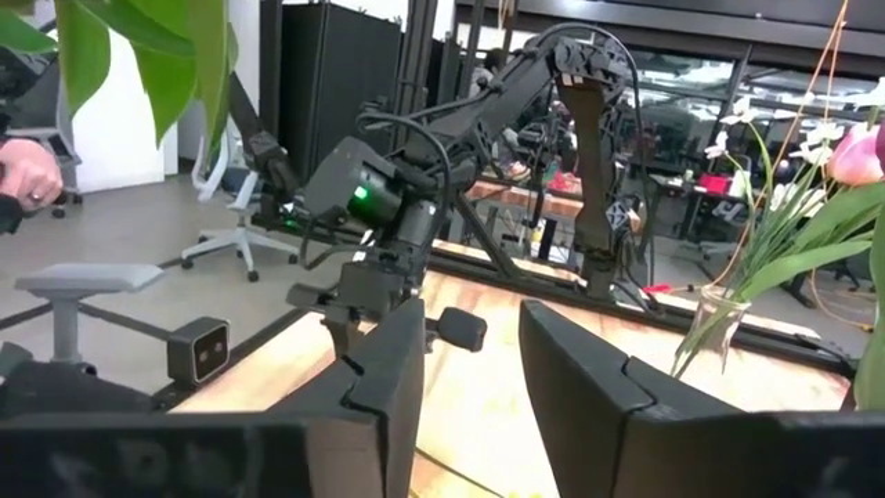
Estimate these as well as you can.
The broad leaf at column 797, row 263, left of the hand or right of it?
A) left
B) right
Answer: B
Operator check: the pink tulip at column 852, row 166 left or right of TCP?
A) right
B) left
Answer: A
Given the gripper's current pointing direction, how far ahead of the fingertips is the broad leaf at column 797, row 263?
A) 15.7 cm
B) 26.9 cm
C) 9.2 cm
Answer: B
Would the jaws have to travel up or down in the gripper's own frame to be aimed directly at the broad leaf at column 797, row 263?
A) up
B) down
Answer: B
